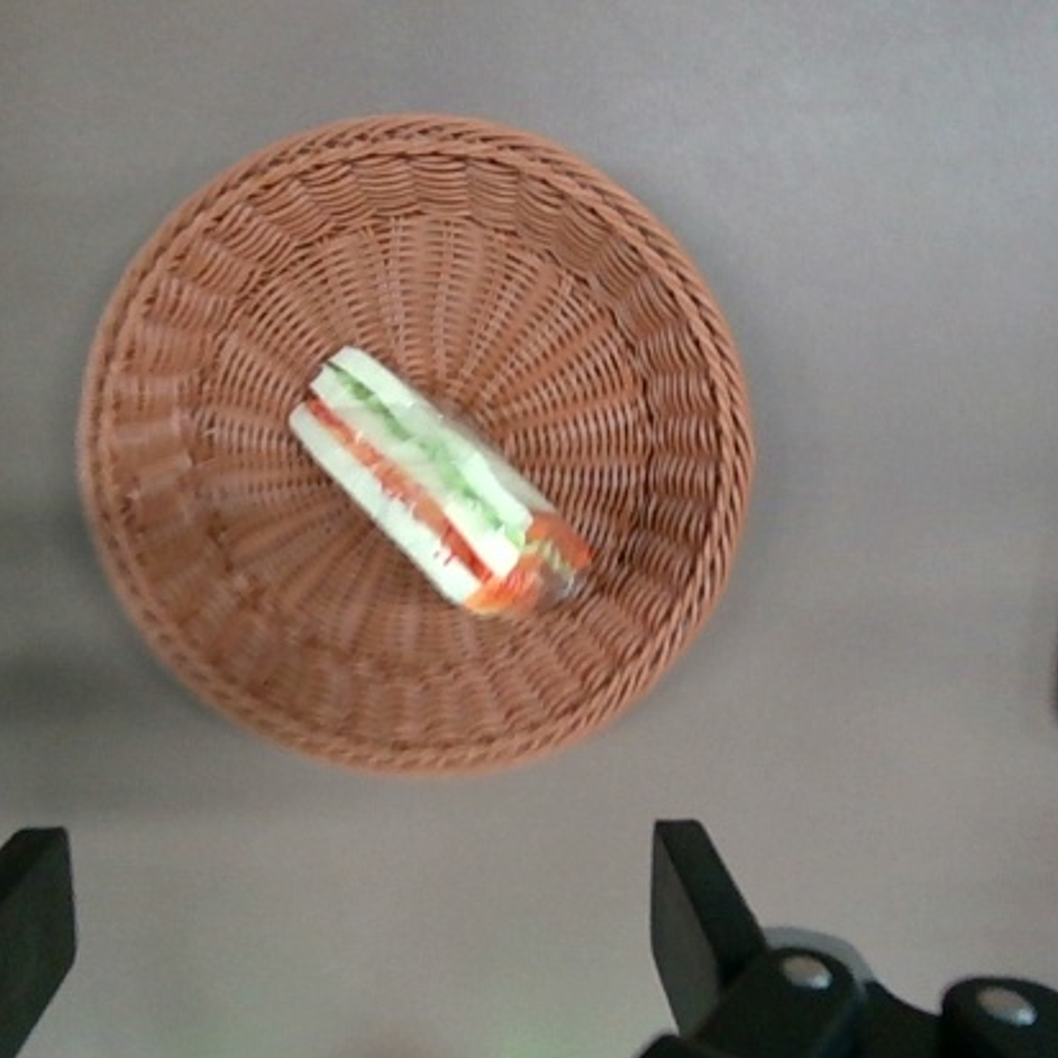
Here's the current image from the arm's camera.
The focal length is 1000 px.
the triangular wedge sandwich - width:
0.052m
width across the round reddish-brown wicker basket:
0.293m
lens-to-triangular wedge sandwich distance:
0.392m
